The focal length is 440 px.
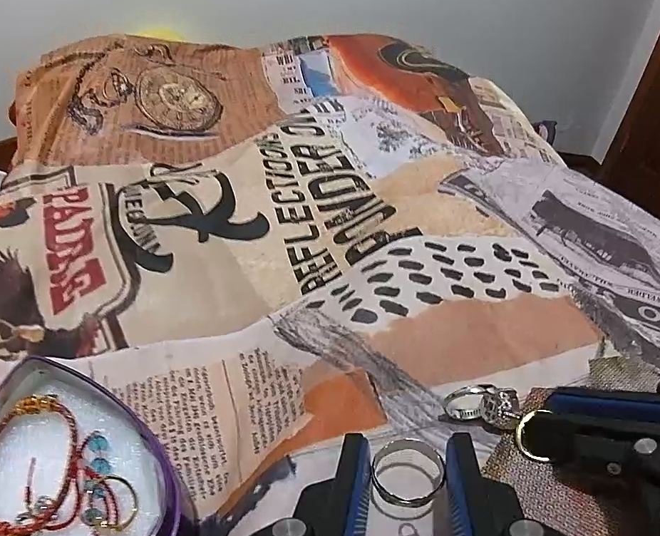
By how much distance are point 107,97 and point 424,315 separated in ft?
1.623

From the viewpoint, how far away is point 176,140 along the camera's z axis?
496 mm

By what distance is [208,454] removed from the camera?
162mm

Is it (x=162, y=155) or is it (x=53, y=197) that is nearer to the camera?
(x=53, y=197)

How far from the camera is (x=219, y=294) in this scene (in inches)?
9.27

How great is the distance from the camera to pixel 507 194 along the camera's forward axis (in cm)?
32.4

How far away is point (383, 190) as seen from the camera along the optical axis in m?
0.298

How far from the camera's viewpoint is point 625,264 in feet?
0.893

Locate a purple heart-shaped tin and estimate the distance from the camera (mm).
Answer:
(53, 485), 121 mm

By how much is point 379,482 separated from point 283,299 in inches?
4.95

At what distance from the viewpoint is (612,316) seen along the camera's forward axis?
0.198m

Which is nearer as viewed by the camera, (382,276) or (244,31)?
(382,276)

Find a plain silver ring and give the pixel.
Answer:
(408, 480)

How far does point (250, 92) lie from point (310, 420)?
0.600 m

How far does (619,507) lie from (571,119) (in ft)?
7.148

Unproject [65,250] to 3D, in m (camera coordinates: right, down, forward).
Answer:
(-0.171, -0.018, 0.244)

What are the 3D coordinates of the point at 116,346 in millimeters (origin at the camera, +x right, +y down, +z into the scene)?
(-112, 35, 206)

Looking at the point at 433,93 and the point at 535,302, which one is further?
the point at 433,93

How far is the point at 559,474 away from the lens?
0.120 metres

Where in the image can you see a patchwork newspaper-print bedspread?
[267, 250]
